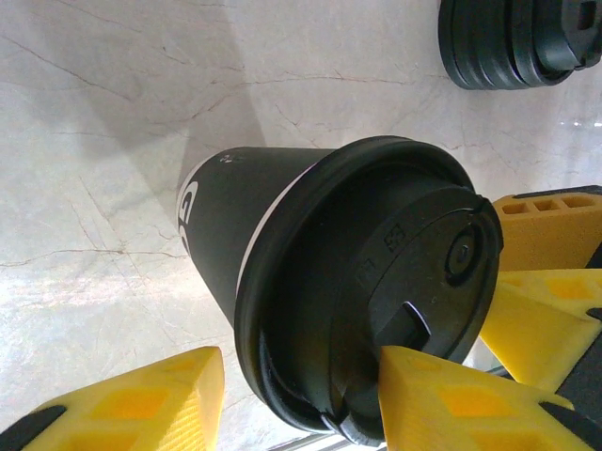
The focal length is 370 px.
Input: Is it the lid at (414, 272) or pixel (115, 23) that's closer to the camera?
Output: lid at (414, 272)
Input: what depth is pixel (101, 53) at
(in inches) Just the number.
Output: 5.6
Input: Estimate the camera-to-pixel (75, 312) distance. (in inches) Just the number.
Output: 6.5
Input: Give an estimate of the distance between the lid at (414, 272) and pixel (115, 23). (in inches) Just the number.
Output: 5.7
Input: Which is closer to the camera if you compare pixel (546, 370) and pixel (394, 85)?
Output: pixel (546, 370)
